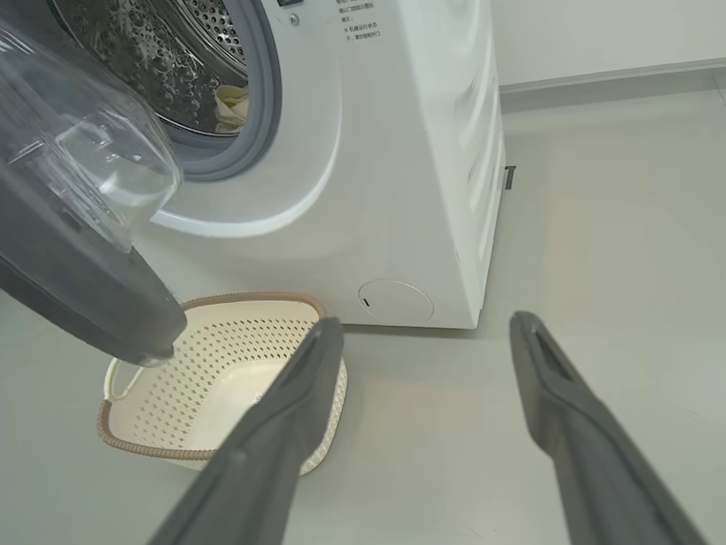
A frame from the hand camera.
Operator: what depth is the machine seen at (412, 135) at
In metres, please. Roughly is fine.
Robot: About 0.37 m
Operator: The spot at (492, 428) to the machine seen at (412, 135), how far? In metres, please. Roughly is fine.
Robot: About 0.35 m
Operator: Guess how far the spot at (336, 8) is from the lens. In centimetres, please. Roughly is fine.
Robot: About 32 cm
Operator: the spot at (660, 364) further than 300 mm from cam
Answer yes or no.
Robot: Yes
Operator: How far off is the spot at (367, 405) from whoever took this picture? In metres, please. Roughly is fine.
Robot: About 0.58 m
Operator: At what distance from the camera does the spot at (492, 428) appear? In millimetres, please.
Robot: About 496 mm
